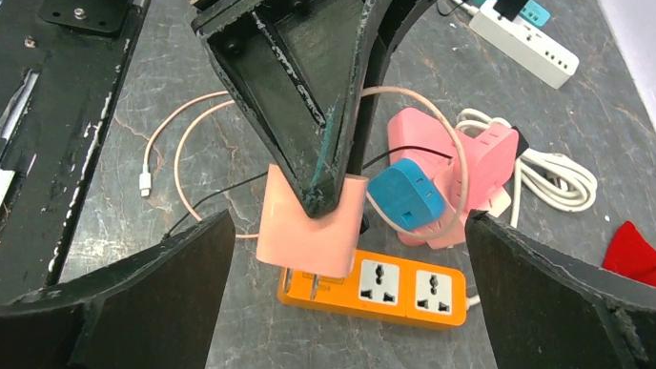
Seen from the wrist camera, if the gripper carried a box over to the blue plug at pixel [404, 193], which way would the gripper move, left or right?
Right.

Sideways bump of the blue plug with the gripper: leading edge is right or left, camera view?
Right.

